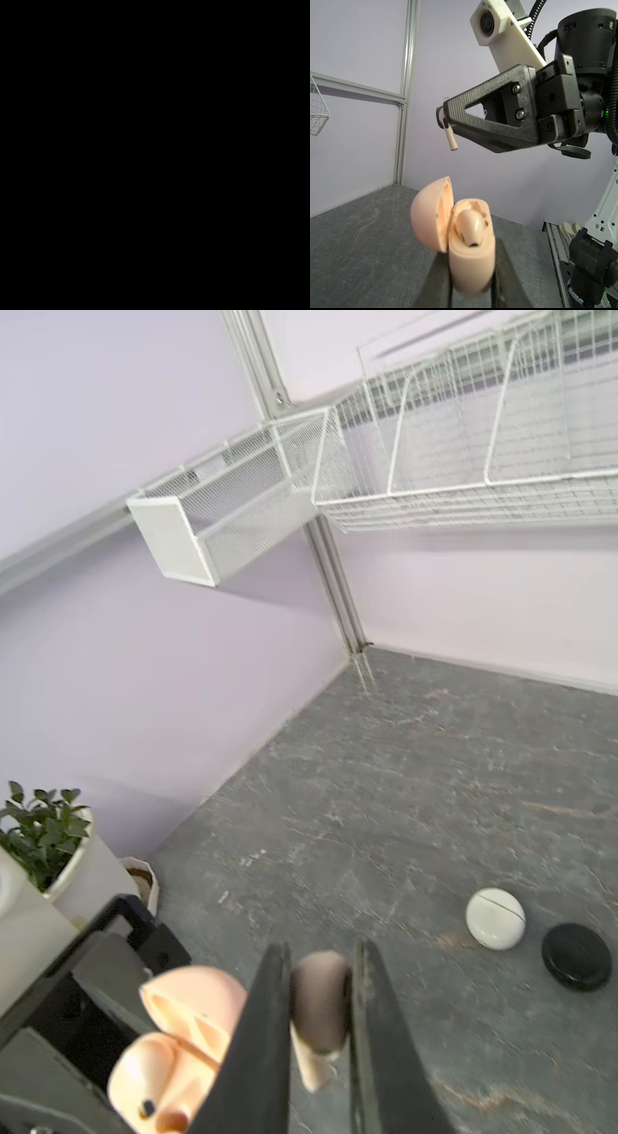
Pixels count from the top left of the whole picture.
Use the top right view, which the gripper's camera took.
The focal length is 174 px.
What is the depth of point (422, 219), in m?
0.073
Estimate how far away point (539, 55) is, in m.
0.166
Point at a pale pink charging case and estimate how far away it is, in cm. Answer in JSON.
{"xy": [471, 261], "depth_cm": 6.6}
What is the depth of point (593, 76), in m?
0.193
